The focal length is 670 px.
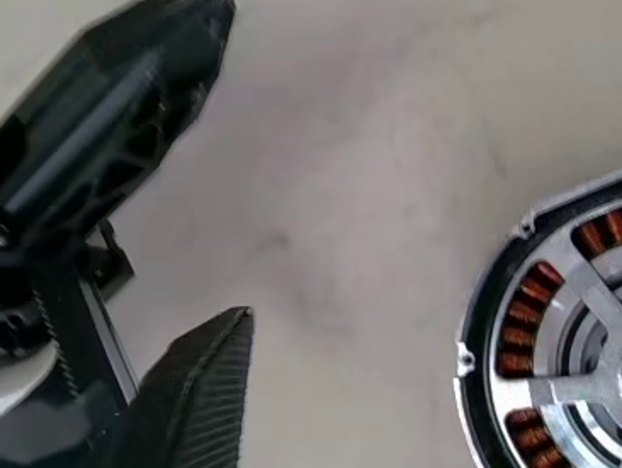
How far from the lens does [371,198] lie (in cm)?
19.7

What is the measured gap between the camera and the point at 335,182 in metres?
0.203

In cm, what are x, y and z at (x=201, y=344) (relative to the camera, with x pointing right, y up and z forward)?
(-1.5, -1.5, 9.1)

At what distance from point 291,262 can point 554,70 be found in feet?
0.312

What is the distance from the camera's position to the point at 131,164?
156 mm

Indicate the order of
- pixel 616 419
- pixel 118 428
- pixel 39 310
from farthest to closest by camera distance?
pixel 39 310 → pixel 616 419 → pixel 118 428

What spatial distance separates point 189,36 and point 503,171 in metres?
0.087

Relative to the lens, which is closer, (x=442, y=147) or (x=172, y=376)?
(x=172, y=376)

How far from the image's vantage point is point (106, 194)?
0.159 metres

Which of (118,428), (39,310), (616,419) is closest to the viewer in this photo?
(118,428)

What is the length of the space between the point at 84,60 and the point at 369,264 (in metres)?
0.094

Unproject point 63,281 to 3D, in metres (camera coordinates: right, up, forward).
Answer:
(-0.058, -0.011, 0.163)

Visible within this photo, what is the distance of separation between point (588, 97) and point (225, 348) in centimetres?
12.1

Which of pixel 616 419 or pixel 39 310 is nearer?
pixel 616 419

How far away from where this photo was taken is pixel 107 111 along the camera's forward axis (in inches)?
5.71

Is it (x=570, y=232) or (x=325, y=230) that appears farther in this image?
(x=325, y=230)

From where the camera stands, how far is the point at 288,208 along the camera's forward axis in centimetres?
21.1

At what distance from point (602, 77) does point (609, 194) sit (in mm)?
43

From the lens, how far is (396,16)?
197 mm

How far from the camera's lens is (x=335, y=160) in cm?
20.4

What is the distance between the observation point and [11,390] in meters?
0.172

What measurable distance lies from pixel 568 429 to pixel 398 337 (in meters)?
0.060

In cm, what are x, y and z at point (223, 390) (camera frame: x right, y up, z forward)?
(-1.1, -2.0, 8.8)
